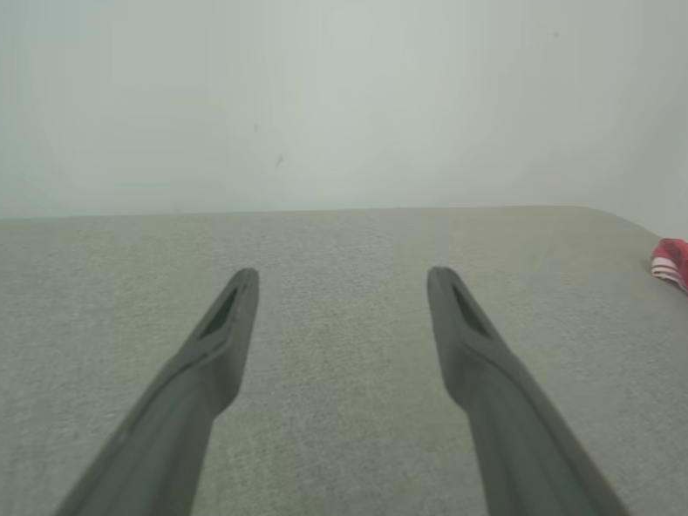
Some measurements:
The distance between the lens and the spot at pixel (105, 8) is 0.375 m.
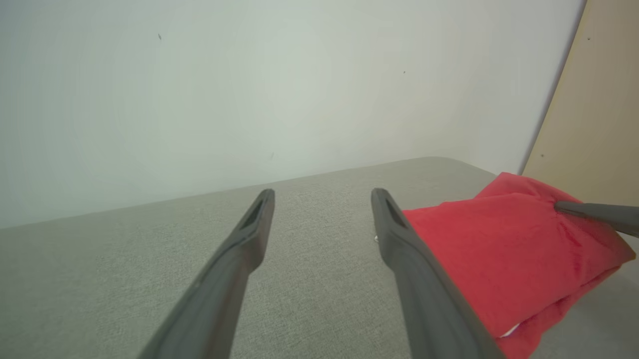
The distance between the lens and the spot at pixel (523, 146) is 1.077 m.
